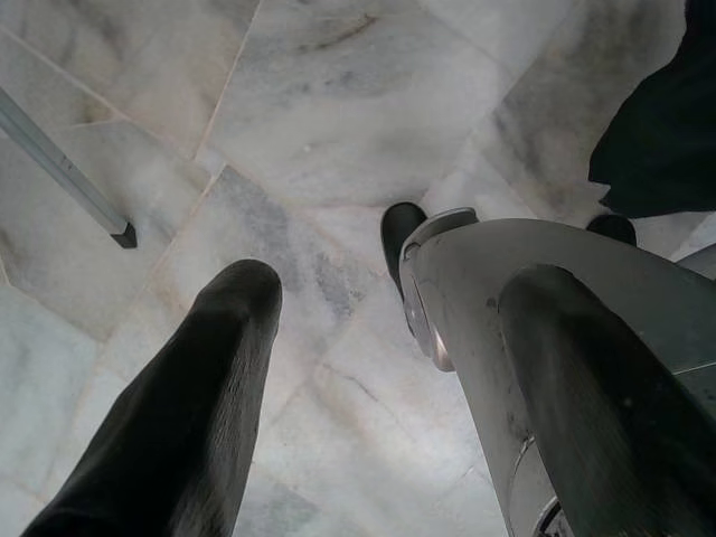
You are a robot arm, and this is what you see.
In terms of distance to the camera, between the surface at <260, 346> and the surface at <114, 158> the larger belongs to the surface at <114, 158>.
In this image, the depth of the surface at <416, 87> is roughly 55.8 cm.
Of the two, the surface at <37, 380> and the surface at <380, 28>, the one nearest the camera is the surface at <380, 28>.
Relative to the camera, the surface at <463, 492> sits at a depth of 62.5 cm.
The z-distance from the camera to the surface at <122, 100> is 57.4 cm.
